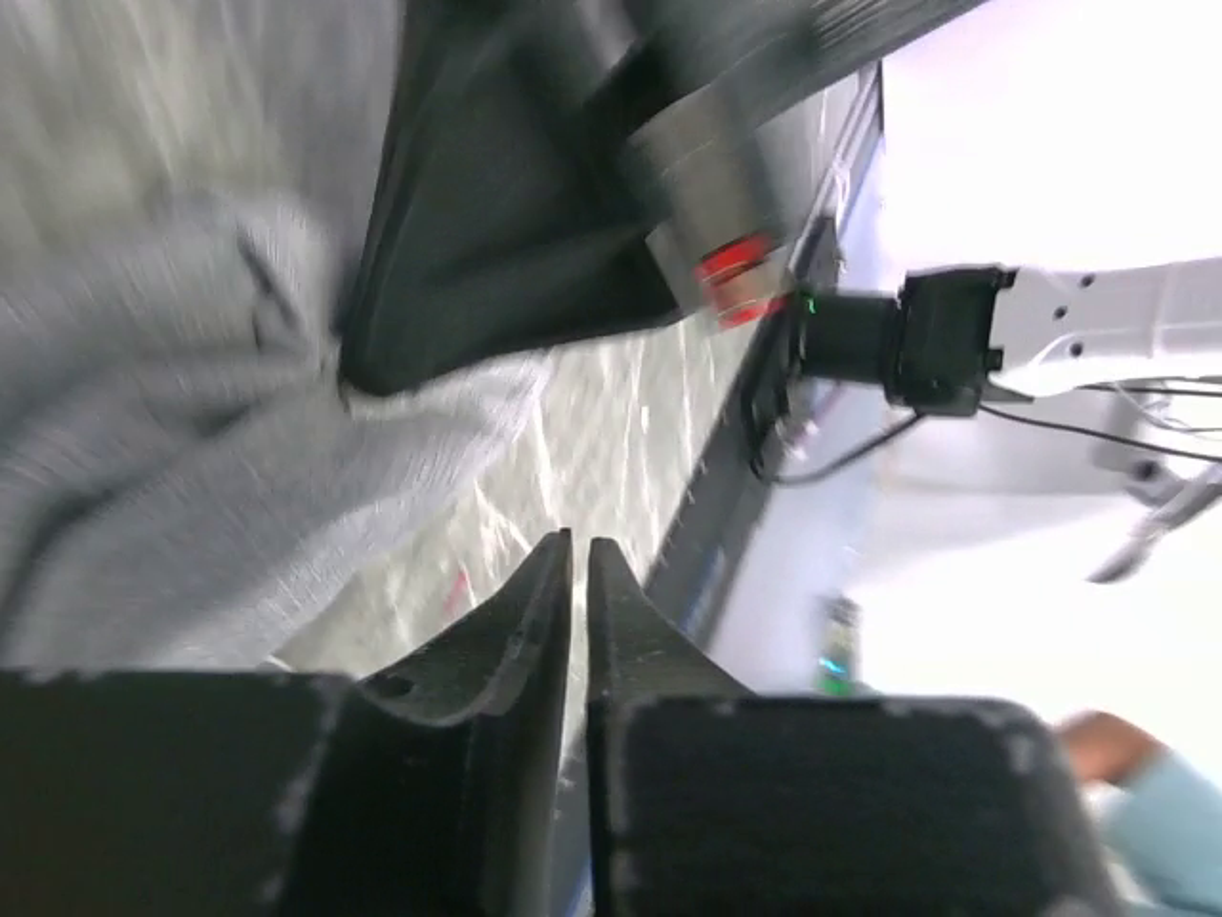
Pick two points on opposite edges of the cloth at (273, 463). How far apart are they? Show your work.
Actual span ≈ 9.7 cm
Opposite edges: (273, 199), (273, 648)
Apparent span = 648 - 199 = 449 px
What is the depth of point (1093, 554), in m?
1.04
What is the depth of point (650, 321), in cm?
15.4
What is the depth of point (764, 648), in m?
0.62
